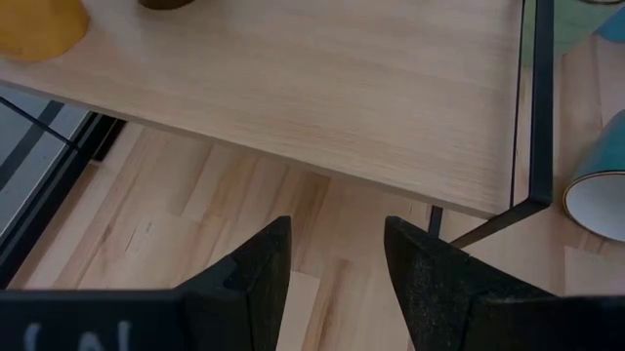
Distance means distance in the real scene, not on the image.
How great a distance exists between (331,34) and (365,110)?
0.075 metres

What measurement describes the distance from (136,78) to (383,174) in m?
0.190

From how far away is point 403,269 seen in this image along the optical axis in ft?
0.293

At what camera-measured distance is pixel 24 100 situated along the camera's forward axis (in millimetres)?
307

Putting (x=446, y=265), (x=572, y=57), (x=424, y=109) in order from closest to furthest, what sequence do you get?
(x=446, y=265)
(x=424, y=109)
(x=572, y=57)

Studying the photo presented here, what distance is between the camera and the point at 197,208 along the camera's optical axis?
1.124 ft

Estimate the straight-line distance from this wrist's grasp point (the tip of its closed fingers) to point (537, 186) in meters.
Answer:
0.115

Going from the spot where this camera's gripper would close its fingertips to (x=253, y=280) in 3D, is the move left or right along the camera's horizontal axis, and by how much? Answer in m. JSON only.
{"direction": "left", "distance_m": 0.022}

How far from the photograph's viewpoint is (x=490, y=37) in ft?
0.795

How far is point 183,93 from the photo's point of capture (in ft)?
0.734

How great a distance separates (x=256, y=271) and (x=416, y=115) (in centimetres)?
18.1

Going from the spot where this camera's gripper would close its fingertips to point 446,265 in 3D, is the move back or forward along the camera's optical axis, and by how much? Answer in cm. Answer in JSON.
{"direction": "back", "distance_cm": 4.0}

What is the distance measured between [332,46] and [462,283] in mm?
216

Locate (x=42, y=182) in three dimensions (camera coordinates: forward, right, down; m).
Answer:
(0.335, -0.292, 0.005)

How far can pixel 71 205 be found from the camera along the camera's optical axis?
13.55 inches

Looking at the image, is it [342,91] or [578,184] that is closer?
[342,91]

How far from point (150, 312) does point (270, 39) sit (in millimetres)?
243

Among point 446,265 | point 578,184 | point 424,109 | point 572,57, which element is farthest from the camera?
point 572,57

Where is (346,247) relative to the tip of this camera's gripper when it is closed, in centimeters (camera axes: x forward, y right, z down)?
(21.7, 2.2, 5.2)

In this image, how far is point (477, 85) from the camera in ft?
0.737

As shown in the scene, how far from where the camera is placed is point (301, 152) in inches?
8.05

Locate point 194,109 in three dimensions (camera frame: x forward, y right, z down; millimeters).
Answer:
(218, -83, -48)

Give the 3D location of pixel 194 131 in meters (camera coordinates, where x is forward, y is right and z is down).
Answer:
(0.211, -0.081, -0.032)

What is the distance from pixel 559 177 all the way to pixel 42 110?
0.565 meters

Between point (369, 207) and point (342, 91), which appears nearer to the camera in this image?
point (342, 91)

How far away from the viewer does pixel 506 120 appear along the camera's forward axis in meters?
0.213
